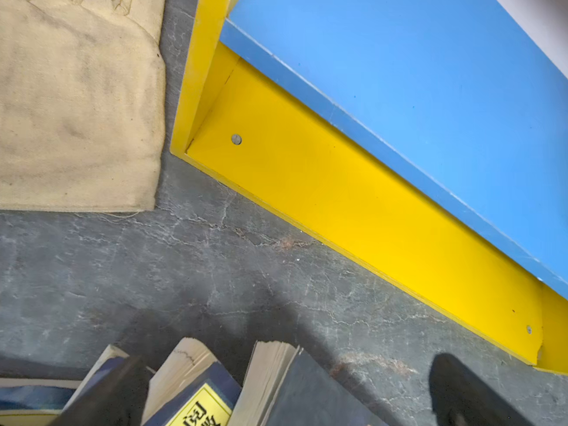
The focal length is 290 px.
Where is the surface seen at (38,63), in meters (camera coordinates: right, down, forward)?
(-0.179, -0.102, 0.210)

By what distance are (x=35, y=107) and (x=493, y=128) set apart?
1.039 feet

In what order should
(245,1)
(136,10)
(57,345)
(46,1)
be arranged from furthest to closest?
(136,10) → (46,1) → (57,345) → (245,1)

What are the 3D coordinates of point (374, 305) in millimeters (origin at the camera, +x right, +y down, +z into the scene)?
(92, 87, 299)

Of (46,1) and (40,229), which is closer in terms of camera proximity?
(40,229)

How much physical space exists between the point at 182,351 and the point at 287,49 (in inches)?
6.55

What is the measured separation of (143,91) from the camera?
234 mm

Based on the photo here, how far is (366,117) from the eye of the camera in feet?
0.476

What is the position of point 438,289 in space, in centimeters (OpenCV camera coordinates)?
(17.2, 7.9, 32.9)

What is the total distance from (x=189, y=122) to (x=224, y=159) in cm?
5.8

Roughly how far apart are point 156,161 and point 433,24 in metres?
0.216

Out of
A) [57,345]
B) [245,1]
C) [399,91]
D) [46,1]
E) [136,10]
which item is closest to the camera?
[245,1]

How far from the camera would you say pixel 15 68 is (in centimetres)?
20.4

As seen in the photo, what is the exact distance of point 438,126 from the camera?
0.170 m

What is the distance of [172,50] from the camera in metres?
0.264

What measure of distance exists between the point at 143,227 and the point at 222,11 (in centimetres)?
15.9

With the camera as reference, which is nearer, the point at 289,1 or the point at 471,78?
the point at 289,1

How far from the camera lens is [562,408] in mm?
395

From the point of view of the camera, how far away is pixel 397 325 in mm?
307

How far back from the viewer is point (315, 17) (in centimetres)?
14.4

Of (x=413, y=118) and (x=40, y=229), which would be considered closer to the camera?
(x=413, y=118)

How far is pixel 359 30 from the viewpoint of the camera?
15.8 centimetres

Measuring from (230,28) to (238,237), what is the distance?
0.527 feet
